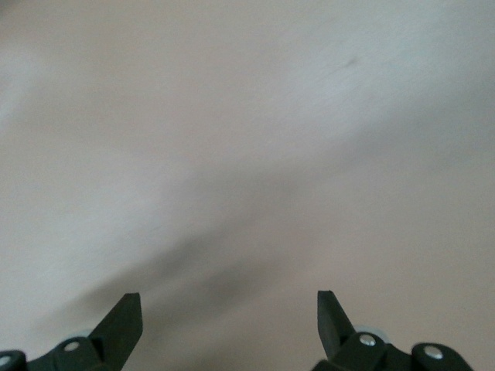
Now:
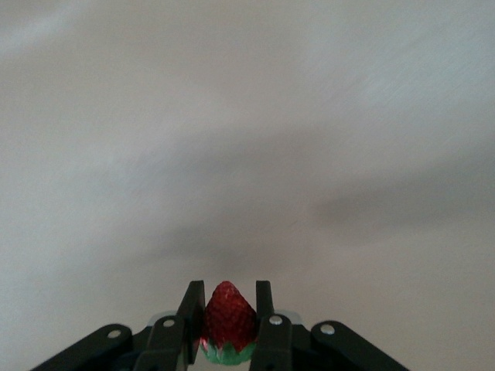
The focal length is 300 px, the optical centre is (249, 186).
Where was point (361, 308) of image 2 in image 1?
[251, 279]
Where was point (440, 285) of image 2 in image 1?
[296, 247]
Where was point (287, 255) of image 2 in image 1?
[190, 254]
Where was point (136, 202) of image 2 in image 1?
[73, 243]
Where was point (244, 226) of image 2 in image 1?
[154, 241]
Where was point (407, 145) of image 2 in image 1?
[242, 158]
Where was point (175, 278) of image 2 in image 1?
[116, 295]
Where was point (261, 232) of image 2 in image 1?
[167, 242]
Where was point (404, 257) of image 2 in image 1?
[267, 234]
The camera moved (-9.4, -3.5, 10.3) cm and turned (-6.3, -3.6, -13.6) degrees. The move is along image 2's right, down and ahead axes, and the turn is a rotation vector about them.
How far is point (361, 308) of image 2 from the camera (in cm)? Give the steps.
Same point in image 1: (251, 279)
Lens distortion: small
Without the rotation = (251, 279) rotated by (6.3, 3.6, 13.6) degrees = (252, 244)
Shift in x = 252 - 361 = -109 px
Pixels from centre = 252 - 249 = 3 px
Depth = (focal length * move right - pixels from centre * move ahead) / shift = (300 * (-9.4) - 3 * 10.3) / (-109) = (-2820 - 30.9) / (-109) = -2850.9 / (-109) = 26.2 cm
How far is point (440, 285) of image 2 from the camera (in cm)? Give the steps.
Same point in image 1: (296, 247)
Lens distortion: small
Without the rotation = (296, 247) rotated by (6.3, 3.6, 13.6) degrees = (303, 225)
Shift in x = 303 - 440 = -137 px
Pixels from centre = 303 - 249 = 54 px
Depth = (focal length * move right - pixels from centre * move ahead) / shift = (300 * (-9.4) - 54 * 10.3) / (-137) = (-2820 - 556.2) / (-137) = -3376.2 / (-137) = 24.6 cm
